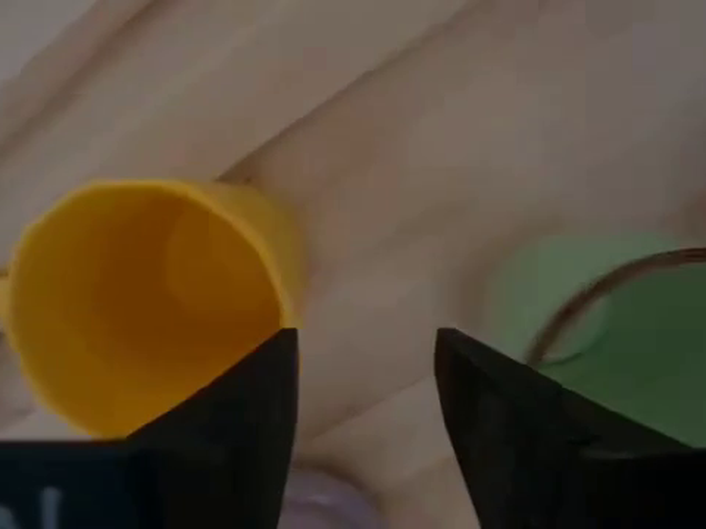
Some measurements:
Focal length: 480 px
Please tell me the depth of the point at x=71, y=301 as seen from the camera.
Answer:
15.5cm, roughly.
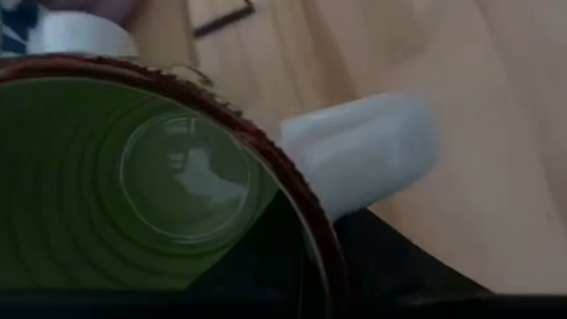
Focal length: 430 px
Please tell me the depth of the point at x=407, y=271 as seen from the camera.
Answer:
6.6cm, roughly.
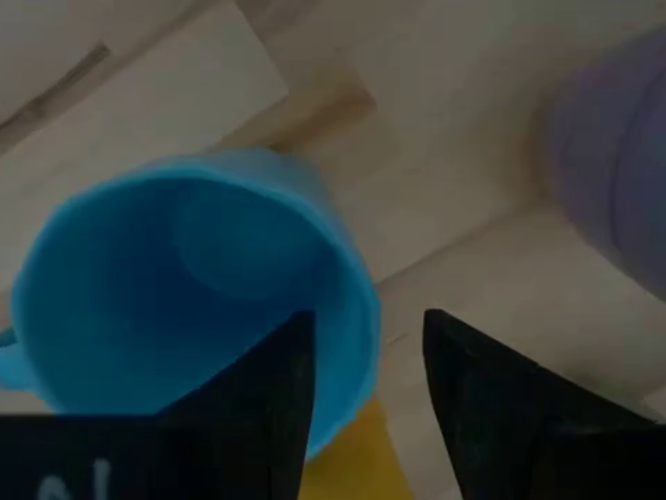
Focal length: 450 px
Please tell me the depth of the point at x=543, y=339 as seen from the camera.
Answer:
22.6cm, roughly.
